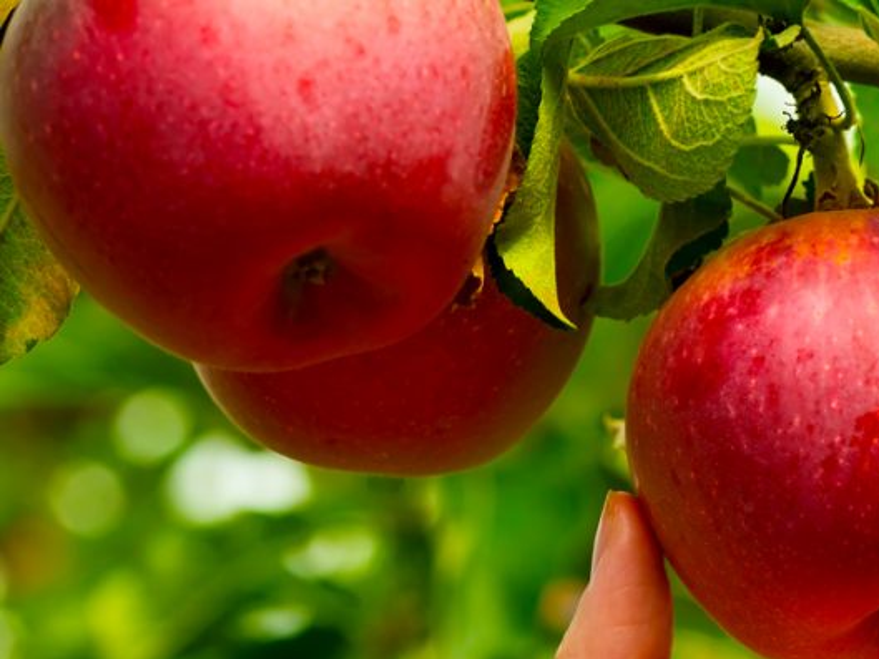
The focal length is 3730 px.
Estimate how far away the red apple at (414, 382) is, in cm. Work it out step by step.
Endpoints: (232, 423), (596, 206)
Physical size: about 6.6 cm
Size in pixels = sqrt((596 - 232)^2 + (423 - 206)^2) = 424 px
Depth = focal length * physical size / size in pixels = 3730 * 6.6 / 424 = 58.1 cm
